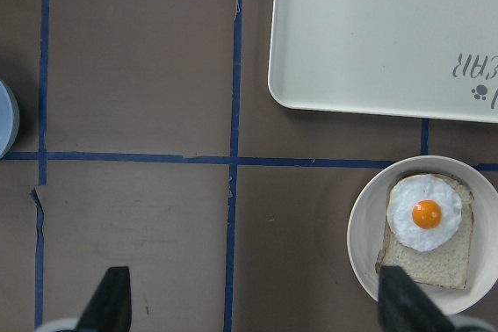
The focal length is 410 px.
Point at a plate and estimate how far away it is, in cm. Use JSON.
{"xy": [366, 225], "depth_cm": 50.6}
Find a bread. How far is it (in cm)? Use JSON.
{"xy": [440, 267], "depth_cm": 49.7}
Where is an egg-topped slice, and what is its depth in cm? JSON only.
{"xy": [424, 207], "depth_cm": 48.3}
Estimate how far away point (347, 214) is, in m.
0.514
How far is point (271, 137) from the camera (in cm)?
51.2
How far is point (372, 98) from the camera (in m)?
0.510
